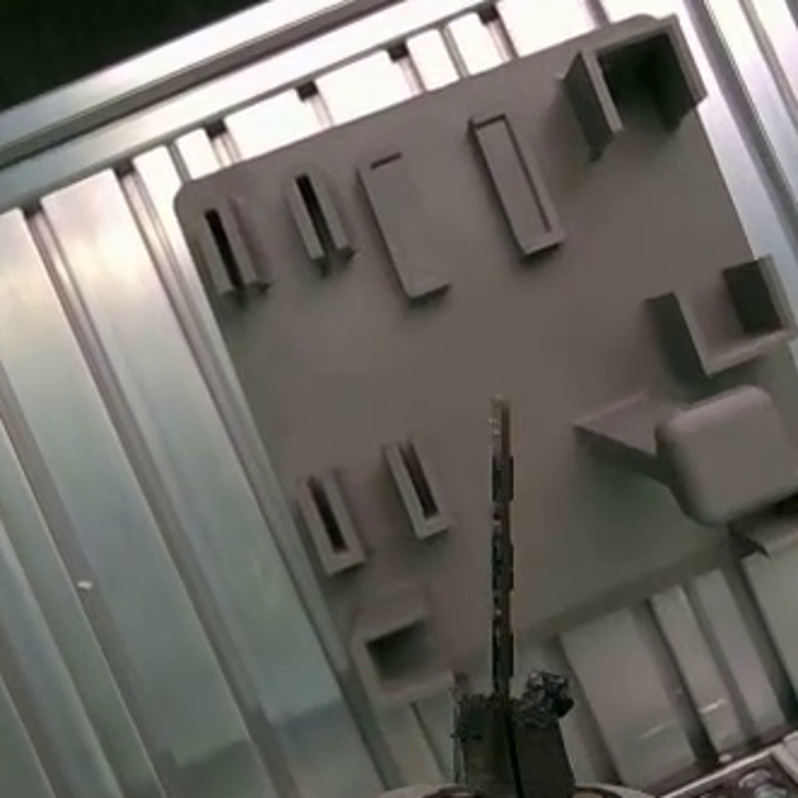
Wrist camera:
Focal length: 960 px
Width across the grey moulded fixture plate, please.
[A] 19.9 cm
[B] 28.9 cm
A
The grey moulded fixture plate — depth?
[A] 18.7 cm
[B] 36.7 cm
B
